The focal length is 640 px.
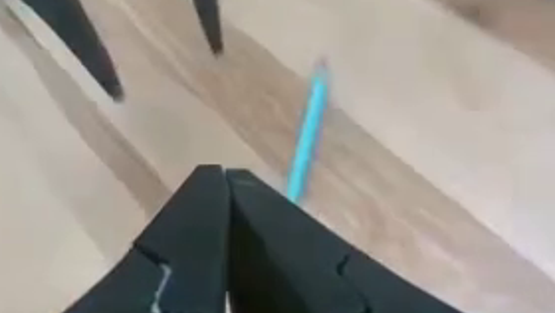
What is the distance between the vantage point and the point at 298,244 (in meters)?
0.079

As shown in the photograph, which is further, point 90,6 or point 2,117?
point 90,6

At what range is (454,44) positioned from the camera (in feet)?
1.130

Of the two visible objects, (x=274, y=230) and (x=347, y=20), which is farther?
(x=347, y=20)

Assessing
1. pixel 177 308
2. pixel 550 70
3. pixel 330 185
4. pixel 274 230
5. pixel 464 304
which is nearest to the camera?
pixel 177 308

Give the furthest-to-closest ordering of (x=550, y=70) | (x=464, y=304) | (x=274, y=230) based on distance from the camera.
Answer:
(x=550, y=70) → (x=464, y=304) → (x=274, y=230)

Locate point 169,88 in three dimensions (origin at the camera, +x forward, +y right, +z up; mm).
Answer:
(336, -58, 36)

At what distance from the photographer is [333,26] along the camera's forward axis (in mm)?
353

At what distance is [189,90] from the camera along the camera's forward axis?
13.19 inches

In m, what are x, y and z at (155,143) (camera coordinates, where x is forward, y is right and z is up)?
(0.318, -0.062, 0.006)

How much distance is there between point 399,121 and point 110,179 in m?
0.142

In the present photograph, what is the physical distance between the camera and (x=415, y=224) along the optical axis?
29.3cm

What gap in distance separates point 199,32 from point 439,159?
5.62 inches

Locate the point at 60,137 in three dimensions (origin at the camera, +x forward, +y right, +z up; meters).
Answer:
(0.322, -0.113, 0.009)

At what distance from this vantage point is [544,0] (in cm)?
35.7

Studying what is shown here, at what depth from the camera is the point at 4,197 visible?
30.5cm

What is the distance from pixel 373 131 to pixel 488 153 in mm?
50

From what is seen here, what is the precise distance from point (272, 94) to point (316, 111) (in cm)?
2.4

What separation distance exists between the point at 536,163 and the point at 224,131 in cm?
13.9

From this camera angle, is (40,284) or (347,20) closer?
(40,284)

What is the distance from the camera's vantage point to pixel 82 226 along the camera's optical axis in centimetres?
29.6

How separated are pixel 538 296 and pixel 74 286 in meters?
0.189

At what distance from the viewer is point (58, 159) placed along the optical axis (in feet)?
1.032
